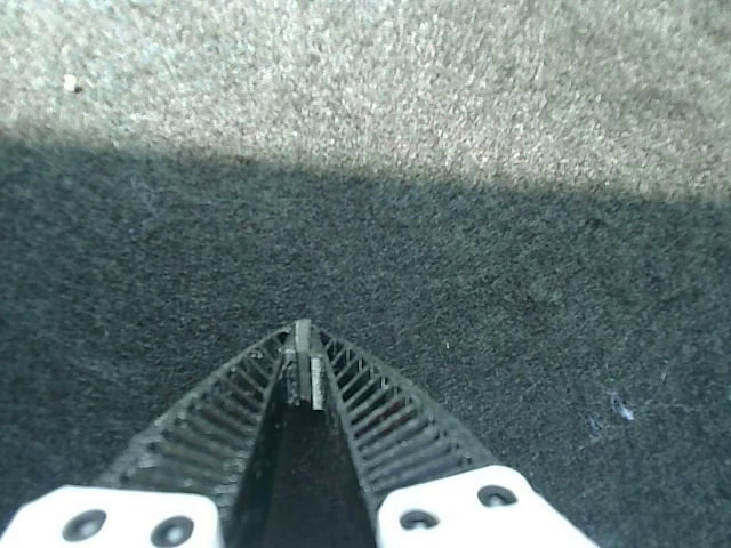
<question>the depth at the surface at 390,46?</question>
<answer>5.4 in.</answer>
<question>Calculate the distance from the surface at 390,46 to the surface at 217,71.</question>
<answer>1.8 in.</answer>
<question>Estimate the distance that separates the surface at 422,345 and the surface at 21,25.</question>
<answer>5.2 in.</answer>
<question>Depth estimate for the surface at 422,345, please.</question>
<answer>5.5 in.</answer>
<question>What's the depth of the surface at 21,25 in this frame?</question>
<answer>5.2 in.</answer>
